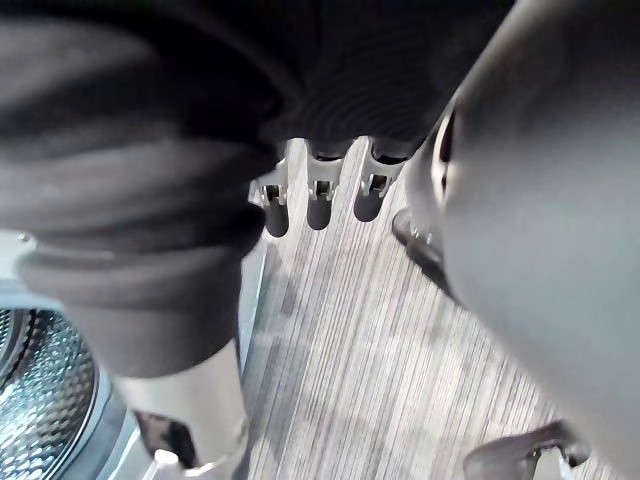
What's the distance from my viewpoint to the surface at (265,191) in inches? 5.3 in
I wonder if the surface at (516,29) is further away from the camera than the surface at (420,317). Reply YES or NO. NO
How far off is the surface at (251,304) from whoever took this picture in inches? 24.2 in
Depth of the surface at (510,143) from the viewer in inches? 3.5 in
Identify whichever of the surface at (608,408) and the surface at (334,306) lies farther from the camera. the surface at (334,306)
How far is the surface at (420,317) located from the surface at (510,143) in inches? 19.5 in
